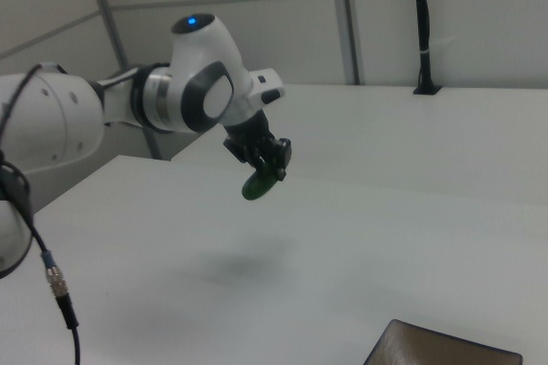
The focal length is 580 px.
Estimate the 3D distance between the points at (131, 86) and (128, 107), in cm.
3.2
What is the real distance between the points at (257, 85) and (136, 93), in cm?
20.0
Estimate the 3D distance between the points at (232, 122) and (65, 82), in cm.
34.8
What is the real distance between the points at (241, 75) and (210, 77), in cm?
9.0
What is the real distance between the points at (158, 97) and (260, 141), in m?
0.235
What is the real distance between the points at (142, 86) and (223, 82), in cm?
12.1
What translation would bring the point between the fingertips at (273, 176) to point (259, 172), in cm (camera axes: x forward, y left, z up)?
-1.0, 2.7, 0.7
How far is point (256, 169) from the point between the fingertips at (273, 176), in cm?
3.8
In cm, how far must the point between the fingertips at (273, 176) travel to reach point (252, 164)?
5.1
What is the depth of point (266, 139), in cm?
102.8
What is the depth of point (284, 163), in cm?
106.2
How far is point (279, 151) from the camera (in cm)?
103.5
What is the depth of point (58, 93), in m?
0.641
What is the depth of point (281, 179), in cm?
111.2
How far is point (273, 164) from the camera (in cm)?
107.9
